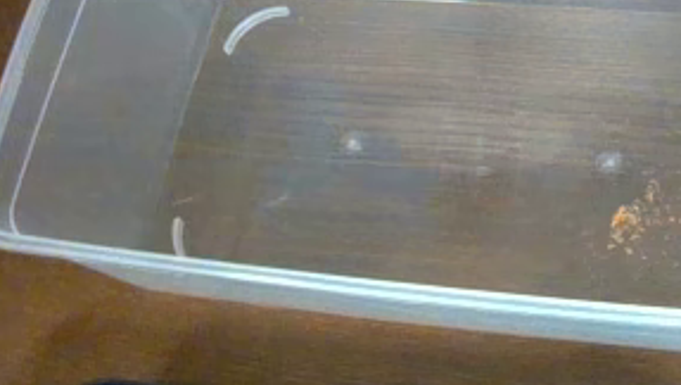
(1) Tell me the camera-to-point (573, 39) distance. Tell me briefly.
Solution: It's roughly 35.8 cm from the lens.
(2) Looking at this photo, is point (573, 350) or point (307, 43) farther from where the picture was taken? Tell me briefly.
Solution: That's point (307, 43).
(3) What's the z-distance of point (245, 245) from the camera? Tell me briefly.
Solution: The depth is 36.3 cm.
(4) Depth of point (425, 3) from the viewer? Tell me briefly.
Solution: Somewhere near 38.7 cm.
